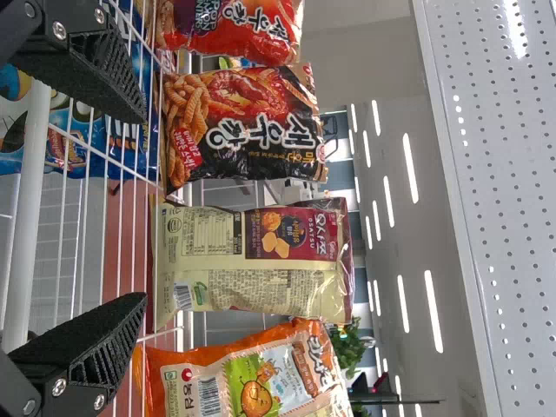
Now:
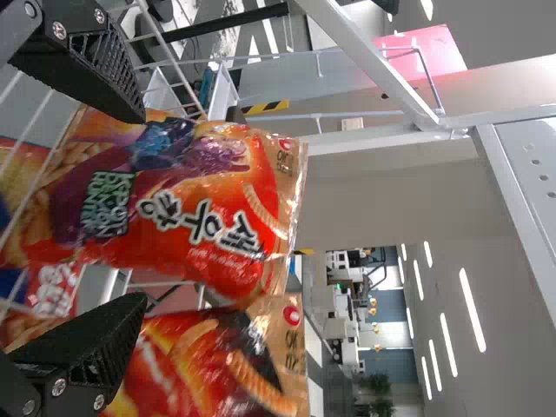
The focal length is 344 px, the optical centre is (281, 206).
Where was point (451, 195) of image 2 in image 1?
[399, 56]
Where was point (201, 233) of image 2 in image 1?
[259, 29]
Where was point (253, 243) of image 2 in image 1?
[284, 36]
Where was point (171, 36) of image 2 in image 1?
out of view
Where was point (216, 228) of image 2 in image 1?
[266, 27]
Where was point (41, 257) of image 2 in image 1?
[173, 44]
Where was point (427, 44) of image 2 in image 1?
out of view
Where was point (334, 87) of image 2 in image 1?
out of view
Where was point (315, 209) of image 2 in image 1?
hidden
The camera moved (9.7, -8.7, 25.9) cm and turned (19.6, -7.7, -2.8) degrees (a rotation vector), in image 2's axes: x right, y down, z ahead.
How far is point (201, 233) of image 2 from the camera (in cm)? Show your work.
Same point in image 1: (259, 29)
Lens distortion: small
With the camera's turn undone = (259, 29) rotated by (-19.6, 7.7, 2.8) degrees = (311, 160)
Shift in x = 311 − 201 = 110 px
Pixels from centre = 311 − 281 = 30 px
Depth = (focal length × move right − pixels from centre × move ahead) ÷ shift = (344 × 9.7 − 30 × 25.9) ÷ 110 = (3336.8 − 777) ÷ 110 = 2559.8 ÷ 110 = 23.3 cm
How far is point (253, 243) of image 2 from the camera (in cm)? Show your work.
Same point in image 1: (284, 36)
Lens distortion: small
With the camera's turn undone = (284, 36) rotated by (-19.6, 7.7, 2.8) degrees = (333, 166)
Shift in x = 333 − 253 = 80 px
Pixels from centre = 333 − 281 = 52 px
Depth = (focal length × move right − pixels from centre × move ahead) ÷ shift = (344 × 9.7 − 52 × 25.9) ÷ 80 = (3336.8 − 1346.8) ÷ 80 = 1990 ÷ 80 = 24.9 cm
